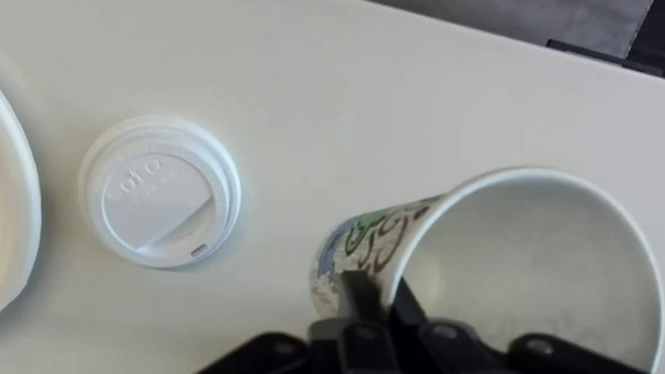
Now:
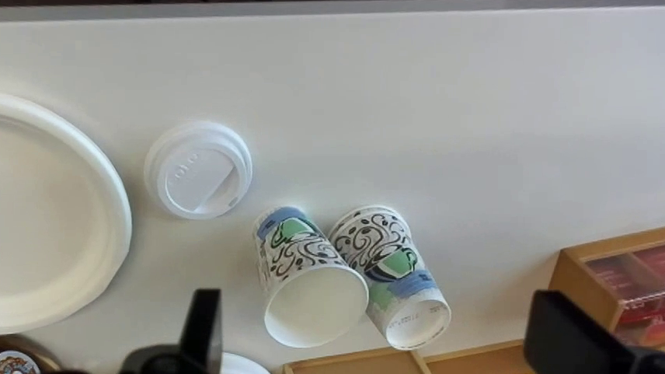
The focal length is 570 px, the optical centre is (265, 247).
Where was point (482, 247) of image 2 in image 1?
out of view
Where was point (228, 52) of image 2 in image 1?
[239, 25]
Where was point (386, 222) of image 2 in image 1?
hidden
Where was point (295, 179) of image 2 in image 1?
[296, 244]
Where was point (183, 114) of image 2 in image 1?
[155, 101]
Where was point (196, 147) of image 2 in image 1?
[161, 150]
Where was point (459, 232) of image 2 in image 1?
out of view
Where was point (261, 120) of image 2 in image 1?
[265, 142]
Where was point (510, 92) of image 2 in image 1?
[623, 198]
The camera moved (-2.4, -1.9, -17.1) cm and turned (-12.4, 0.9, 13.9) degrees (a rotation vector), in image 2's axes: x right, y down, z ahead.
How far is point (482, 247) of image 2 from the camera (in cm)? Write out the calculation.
Same point in image 1: out of view, so can't triangulate
Depth by eye ≈ 62.5 cm
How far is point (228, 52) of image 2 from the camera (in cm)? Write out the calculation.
Same point in image 1: (239, 25)
Lens distortion: small
Without the rotation = (239, 25) rotated by (12.4, -0.9, -13.9) degrees = (152, -116)
Disparity in y = -116 − 52 = -168 px
Pixels from centre = -116 − 247 = -363 px
Depth = (focal length × move down − pixels from centre × move ahead) ÷ disparity = (570 × (-1.9) − (-363) × (-17.1)) ÷ (-168) = (-1083 − 6207.3) ÷ (-168) = -7290.3 ÷ (-168) = 43.4 cm
